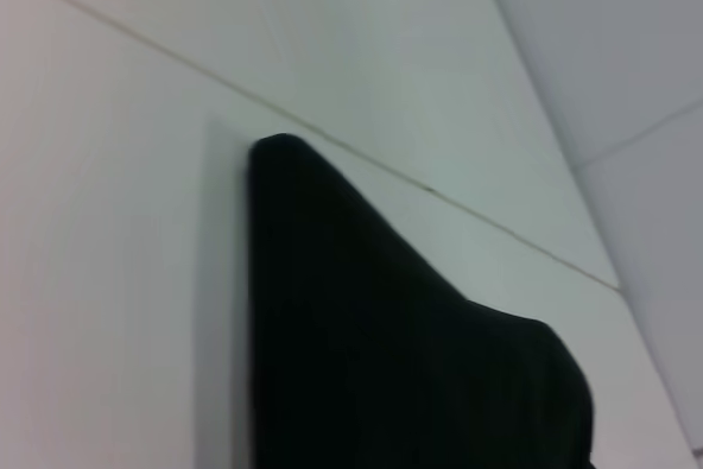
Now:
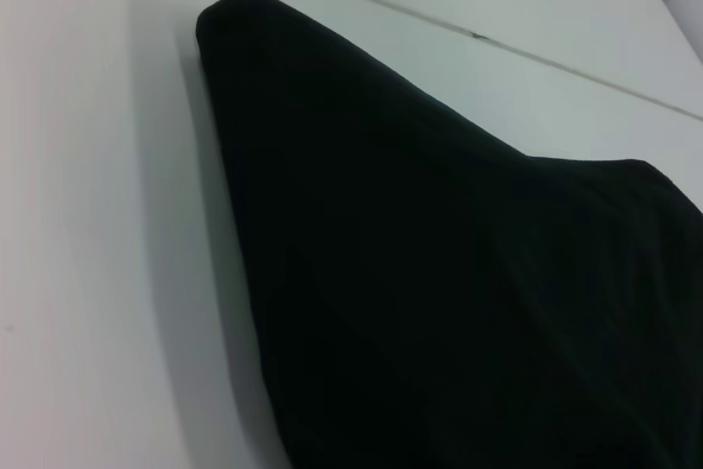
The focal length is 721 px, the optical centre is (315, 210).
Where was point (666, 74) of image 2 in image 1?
[567, 235]
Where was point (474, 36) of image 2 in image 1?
[427, 189]
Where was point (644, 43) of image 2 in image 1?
[552, 207]
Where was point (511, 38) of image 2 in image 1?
[453, 193]
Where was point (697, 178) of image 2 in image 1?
[580, 327]
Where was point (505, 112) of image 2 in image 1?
[443, 254]
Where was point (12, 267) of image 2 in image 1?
[131, 330]
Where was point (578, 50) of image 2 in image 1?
[501, 208]
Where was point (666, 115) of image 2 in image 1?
[562, 271]
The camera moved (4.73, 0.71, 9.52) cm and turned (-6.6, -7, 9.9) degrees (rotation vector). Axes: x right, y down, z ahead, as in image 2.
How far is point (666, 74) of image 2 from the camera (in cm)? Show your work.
Same point in image 1: (567, 235)
Lens distortion: small
Corrected for the turn = (567, 235) rotated by (6.6, 7, -9.9) degrees = (666, 97)
Disparity in y = 97 − 74 = 23 px
Pixels from centre = 97 − 210 = -113 px
Depth = (focal length × move down − pixels from centre × move ahead) / disparity = (721 × 0.71 − (-113) × 9.52) / 23 = (511.91 − (-1075.76)) / 23 = 1587.67 / 23 = 69.0 cm
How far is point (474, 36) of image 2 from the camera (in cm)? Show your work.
Same point in image 1: (427, 189)
Lens distortion: small
Corrected for the turn = (427, 189) rotated by (6.6, 7, -9.9) degrees = (508, 76)
Disparity in y = 76 − 36 = 40 px
Pixels from centre = 76 − 210 = -134 px
Depth = (focal length × move down − pixels from centre × move ahead) / disparity = (721 × 0.71 − (-134) × 9.52) / 40 = (511.91 − (-1275.68)) / 40 = 1787.59 / 40 = 44.7 cm
